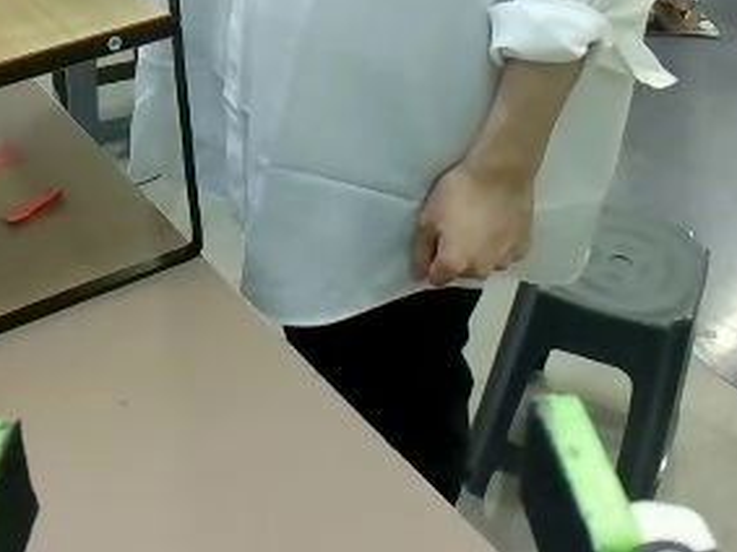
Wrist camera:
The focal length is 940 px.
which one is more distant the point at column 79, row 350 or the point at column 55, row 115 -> The point at column 55, row 115.
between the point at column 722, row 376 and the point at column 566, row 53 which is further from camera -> The point at column 722, row 376.
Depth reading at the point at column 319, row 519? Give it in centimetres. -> 42.2 cm.
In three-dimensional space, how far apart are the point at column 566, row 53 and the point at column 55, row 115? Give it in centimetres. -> 40.5 cm.
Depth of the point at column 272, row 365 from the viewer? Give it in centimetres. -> 50.4 cm.
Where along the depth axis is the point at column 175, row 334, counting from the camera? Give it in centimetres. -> 52.0 cm.
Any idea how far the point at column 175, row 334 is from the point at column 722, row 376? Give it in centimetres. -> 135.4 cm.
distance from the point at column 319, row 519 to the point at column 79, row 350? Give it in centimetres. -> 17.4 cm.
